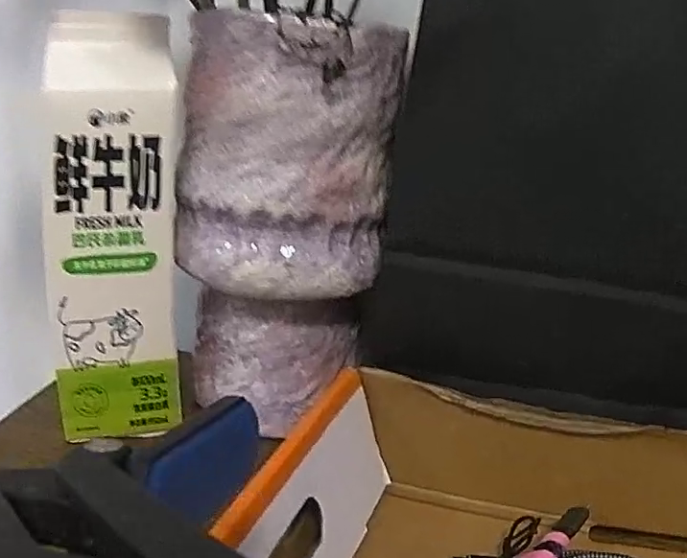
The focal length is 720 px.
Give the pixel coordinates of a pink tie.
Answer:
[548,556]

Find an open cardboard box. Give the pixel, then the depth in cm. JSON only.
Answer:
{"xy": [549, 430], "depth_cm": 33.3}

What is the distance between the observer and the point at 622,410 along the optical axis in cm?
34.8

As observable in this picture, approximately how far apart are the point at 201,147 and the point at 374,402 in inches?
6.23

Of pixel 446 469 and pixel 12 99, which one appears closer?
pixel 446 469

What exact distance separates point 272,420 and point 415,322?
10.8 centimetres

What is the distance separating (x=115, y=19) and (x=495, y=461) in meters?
0.306

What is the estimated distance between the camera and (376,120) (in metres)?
0.365

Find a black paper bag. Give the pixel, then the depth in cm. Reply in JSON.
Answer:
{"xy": [635, 162], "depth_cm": 32.0}

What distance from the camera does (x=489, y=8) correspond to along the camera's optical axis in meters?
0.322

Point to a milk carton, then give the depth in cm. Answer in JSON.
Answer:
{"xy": [112, 229], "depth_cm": 35.9}

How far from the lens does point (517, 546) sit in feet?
1.039

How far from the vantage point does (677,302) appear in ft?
1.081

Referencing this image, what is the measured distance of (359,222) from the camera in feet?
1.250

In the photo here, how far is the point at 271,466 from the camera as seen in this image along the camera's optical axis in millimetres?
267

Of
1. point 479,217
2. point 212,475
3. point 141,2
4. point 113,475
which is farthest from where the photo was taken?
point 141,2

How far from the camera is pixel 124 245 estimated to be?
1.194 ft

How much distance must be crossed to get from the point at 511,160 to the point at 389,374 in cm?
12.2

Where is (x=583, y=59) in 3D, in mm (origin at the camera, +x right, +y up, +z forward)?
(113, 105, 315)

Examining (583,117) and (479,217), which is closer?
(583,117)

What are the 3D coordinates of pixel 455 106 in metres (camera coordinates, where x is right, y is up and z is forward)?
(0.053, 0.084, 0.339)
